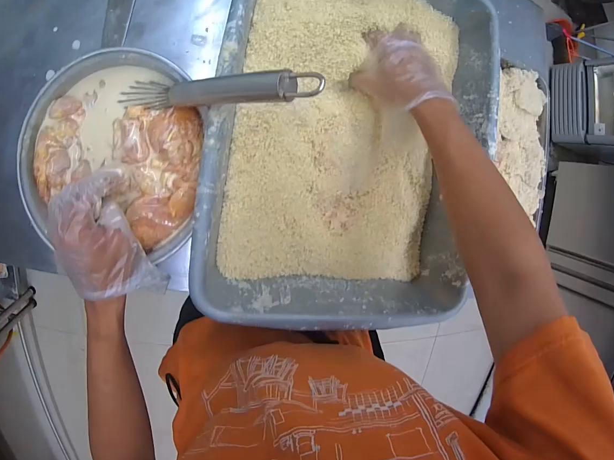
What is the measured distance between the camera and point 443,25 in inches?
15.12

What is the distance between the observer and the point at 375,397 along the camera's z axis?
0.262 metres

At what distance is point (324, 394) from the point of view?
0.268 meters

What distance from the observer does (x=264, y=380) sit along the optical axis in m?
0.286

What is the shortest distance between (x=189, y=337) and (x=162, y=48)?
43.7 centimetres

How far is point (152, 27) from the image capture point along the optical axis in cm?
36.7

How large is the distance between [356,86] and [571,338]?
1.235 ft

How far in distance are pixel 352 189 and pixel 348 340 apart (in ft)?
0.715

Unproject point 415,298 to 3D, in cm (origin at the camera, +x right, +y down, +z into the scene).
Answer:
(14.2, 9.0, 41.3)

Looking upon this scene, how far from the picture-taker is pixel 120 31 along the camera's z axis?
351 millimetres

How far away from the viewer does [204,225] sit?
0.984ft

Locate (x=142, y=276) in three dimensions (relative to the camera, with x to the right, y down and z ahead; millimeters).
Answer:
(-155, 45, 283)

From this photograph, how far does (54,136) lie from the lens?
0.273 meters

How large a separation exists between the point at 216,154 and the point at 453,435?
0.303 m

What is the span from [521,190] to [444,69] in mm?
282

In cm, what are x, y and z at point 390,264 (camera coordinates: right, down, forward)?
(12.1, 5.0, 46.8)

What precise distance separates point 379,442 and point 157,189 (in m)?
0.307

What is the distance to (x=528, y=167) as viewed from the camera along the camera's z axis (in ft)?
1.671
